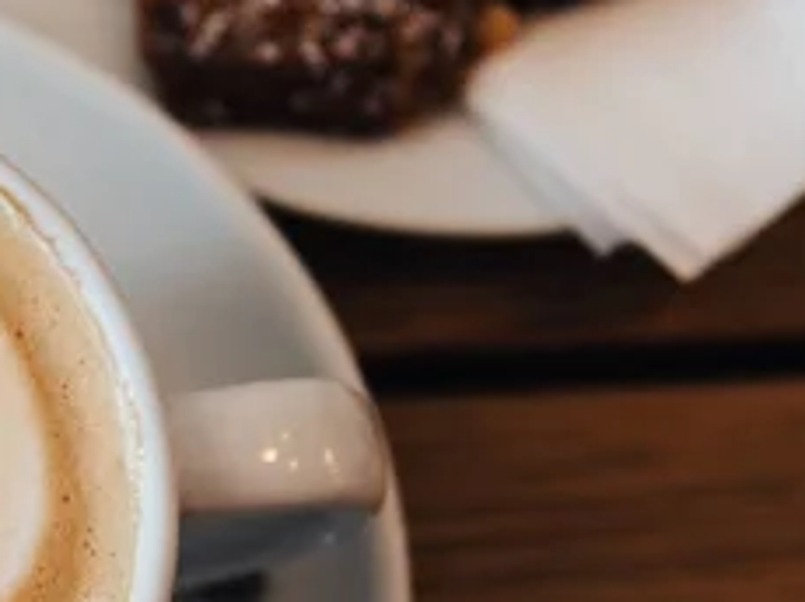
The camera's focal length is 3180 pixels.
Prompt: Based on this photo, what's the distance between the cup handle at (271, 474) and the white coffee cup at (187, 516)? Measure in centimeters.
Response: 1.1

